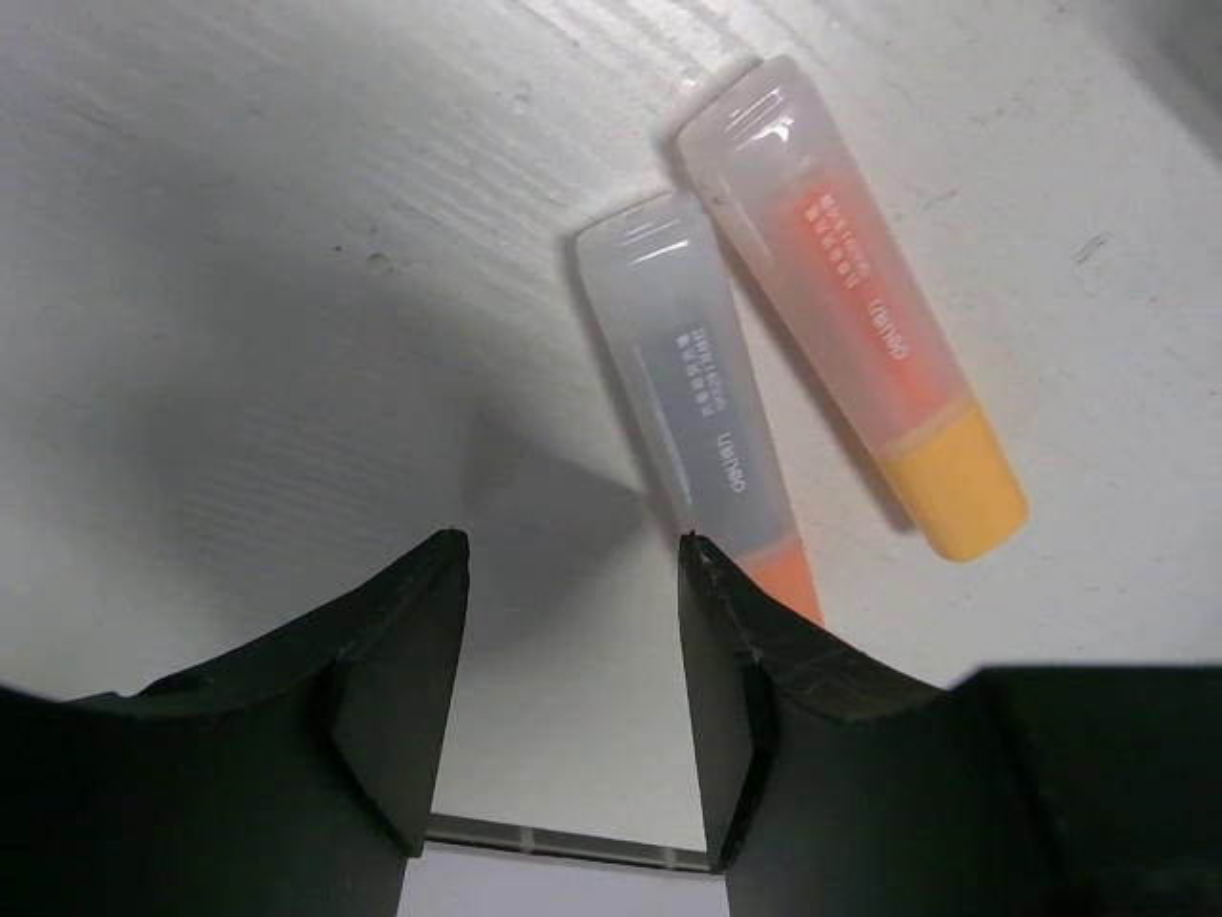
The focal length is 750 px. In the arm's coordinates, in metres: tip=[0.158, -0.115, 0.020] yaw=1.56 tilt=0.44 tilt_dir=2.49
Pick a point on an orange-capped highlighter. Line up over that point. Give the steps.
Orange-capped highlighter: at (766, 153)
Spot straight below the gripper: (555, 515)
Gap right in the image ≈ 0.033 m
Gap up in the image ≈ 0.073 m
Image right, in the arm's axes = (cos(yaw), sin(yaw)) = (cos(1.56), sin(1.56)) = (0.011, 1.000)
Image up, in the arm's axes = (-sin(yaw), cos(yaw)) = (-1.000, 0.011)
Move = gap right × image right + gap up × image up = 0.033 × (0.011, 1.000) + 0.073 × (-1.000, 0.011) = (-0.073, 0.034) m
New position = tip + move = (0.158, -0.115) + (-0.073, 0.034) = (0.085, -0.081) m
Length of the move = √((-0.073)² + 0.034²) = 0.081 m
Lined up before the move (within 0.02 m)? 0.081 ≥ 0.02, so no
